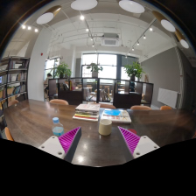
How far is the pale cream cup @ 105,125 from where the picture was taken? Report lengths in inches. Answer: The depth is 17.7 in.
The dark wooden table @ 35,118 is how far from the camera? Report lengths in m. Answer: It's roughly 0.547 m from the lens.
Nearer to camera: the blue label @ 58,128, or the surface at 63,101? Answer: the blue label @ 58,128
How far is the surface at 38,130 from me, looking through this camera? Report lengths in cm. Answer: 39.7 cm from the camera.
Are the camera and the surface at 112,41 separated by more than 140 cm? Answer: Yes.
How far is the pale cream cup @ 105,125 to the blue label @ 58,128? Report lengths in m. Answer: Around 0.276 m, point to point.
